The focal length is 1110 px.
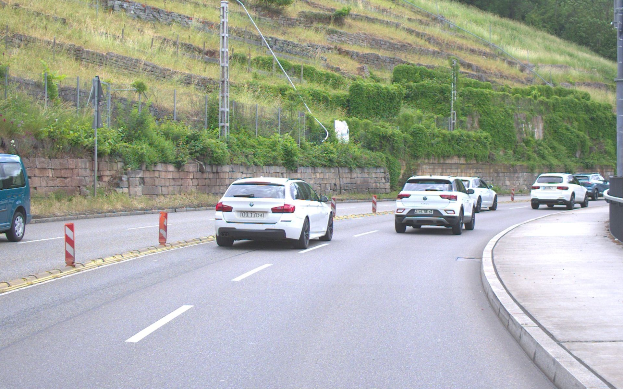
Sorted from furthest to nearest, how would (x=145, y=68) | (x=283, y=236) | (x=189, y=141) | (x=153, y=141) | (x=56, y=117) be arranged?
(x=145, y=68), (x=189, y=141), (x=153, y=141), (x=56, y=117), (x=283, y=236)

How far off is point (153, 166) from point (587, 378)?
107 feet

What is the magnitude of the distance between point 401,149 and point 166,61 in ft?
53.9

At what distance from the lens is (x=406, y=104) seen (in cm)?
6987

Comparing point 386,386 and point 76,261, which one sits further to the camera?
point 76,261

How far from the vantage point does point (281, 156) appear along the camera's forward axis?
5008cm

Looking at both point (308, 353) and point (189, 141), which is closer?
point (308, 353)

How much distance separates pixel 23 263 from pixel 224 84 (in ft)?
127

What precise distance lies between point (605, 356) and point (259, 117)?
43.1 metres

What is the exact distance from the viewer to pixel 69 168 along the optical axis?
110ft

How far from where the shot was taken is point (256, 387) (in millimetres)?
8129

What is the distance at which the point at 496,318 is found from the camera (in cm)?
1241

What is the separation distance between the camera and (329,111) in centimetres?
6481

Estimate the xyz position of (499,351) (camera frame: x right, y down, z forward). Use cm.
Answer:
(172, 145, 1006)

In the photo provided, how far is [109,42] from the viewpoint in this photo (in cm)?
5315

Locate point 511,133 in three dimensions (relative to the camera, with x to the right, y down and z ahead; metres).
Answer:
(14.31, -4.06, 78.82)

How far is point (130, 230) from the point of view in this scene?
93.1 feet

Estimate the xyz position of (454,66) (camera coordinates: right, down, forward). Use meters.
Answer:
(10.18, -8.63, 77.86)

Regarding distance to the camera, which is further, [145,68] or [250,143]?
[145,68]

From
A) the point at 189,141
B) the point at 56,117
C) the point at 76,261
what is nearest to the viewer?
the point at 76,261

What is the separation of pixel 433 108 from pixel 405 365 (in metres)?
67.6

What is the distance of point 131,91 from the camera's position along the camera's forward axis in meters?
45.0

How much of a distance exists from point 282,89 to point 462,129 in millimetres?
14654
